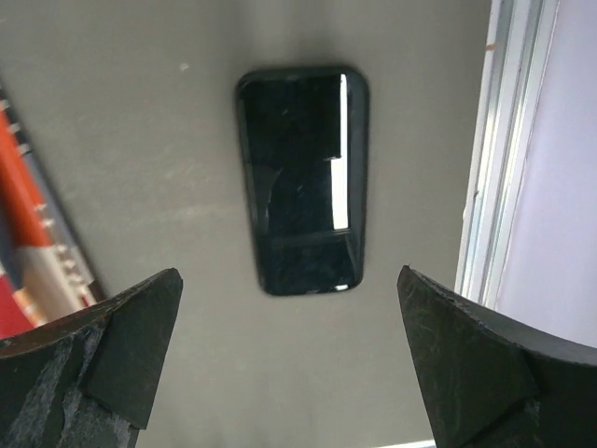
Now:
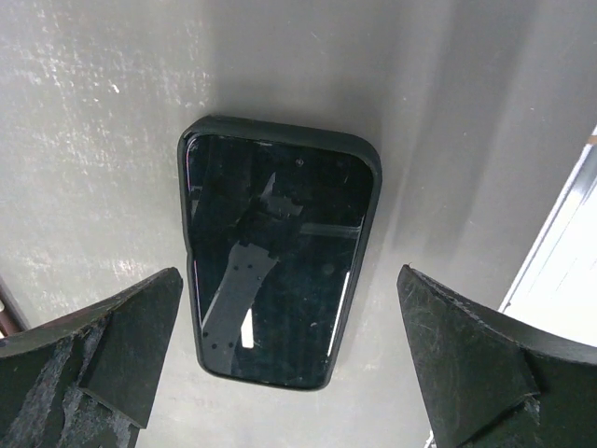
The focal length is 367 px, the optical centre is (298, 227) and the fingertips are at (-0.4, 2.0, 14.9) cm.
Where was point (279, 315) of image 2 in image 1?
[316, 221]
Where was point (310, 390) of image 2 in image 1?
[350, 288]
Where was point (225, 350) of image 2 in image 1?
[277, 267]
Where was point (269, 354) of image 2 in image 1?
[313, 262]
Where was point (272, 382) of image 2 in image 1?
[319, 290]
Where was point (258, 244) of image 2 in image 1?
[293, 162]
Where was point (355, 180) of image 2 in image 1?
[354, 92]
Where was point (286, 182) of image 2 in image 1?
[309, 105]
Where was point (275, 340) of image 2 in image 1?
[315, 251]
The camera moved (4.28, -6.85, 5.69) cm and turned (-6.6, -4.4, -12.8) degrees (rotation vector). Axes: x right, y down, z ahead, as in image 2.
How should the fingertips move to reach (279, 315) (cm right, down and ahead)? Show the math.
Match in image 1: (316, 221)
Lens distortion: small
Corrected for the turn = (316, 221) rotated by (6.6, 4.4, 12.8) degrees = (350, 186)
Shift in y = 186 − 315 = -129 px
Pixels from centre = 186 − 227 = -41 px
Depth = (focal length × move down − pixels from centre × move ahead) / shift = (367 × (-6.85) − (-41) × 5.69) / (-129) = (-2513.95 − (-233.29)) / (-129) = -2280.66 / (-129) = 17.7 cm
Right of the camera = (x − centre x) × depth / focal length = (279 − 298) × 17.7 / 367 = -0.9 cm
Down from the camera = (y − centre y) × depth / focal length = (315 − 227) × 17.7 / 367 = 4.2 cm
From the fingertips = (right, down, depth) − fingertips = (-0.9, 4.2, 17.7) − (-0.4, 2.0, 14.9) = (-0.5, 2.2, 2.8) cm
If I closed now, would that point be between the fingertips? no
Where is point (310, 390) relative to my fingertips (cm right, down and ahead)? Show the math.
Match in image 1: (350, 288)
Lens distortion: small
Corrected for the turn = (350, 288) rotated by (6.6, 4.4, 12.8) degrees = (368, 259)
Shift in y = 259 − 390 = -131 px
Pixels from centre = 259 − 227 = 32 px
Depth = (focal length × move down − pixels from centre × move ahead) / shift = (367 × (-6.85) − 32 × 5.69) / (-131) = (-2513.95 − 182.08) / (-131) = -2696.03 / (-131) = 20.6 cm
Right of the camera = (x − centre x) × depth / focal length = (310 − 298) × 20.6 / 367 = 0.7 cm
Down from the camera = (y − centre y) × depth / focal length = (390 − 227) × 20.6 / 367 = 9.1 cm
From the fingertips = (right, down, depth) − fingertips = (0.7, 9.1, 20.6) − (-0.4, 2.0, 14.9) = (1.1, 7.1, 5.7) cm
If I closed now, would that point be between the fingertips? no
